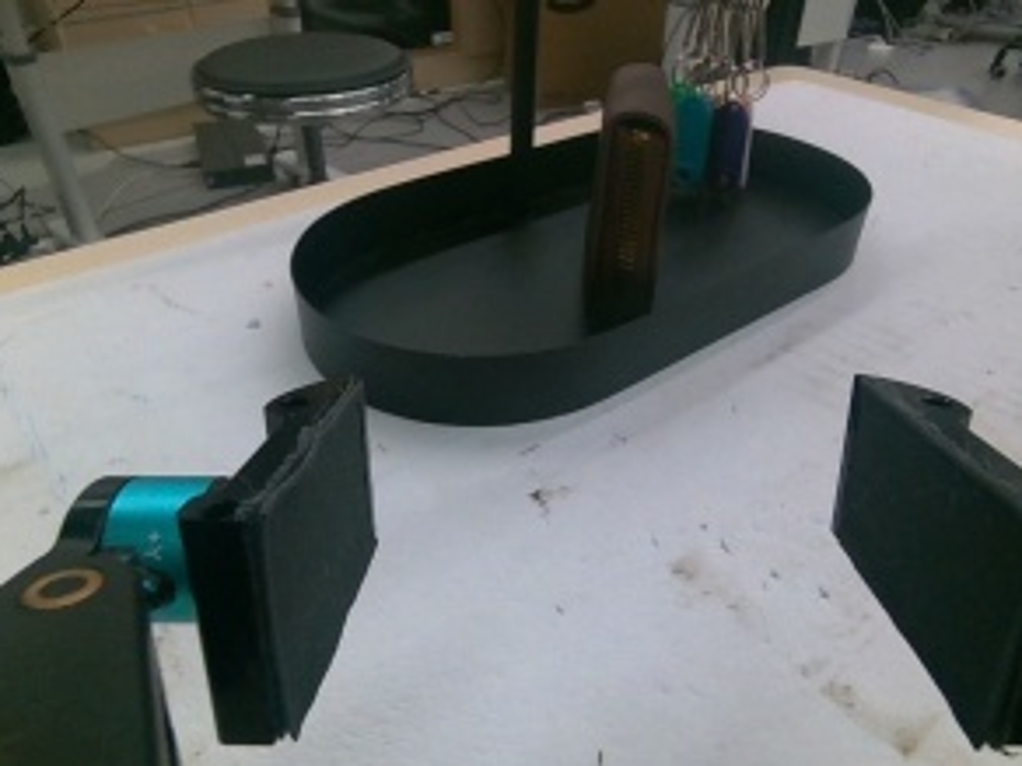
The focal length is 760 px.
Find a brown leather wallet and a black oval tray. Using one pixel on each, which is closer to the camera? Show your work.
Brown leather wallet: at (628, 194), depth ≈ 27.2 cm
Black oval tray: at (376, 316), depth ≈ 32.4 cm
Compare the depths: 27.2 < 32.4
Answer: brown leather wallet
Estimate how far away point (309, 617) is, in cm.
8.5
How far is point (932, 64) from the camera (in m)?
3.055
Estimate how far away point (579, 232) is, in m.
0.391
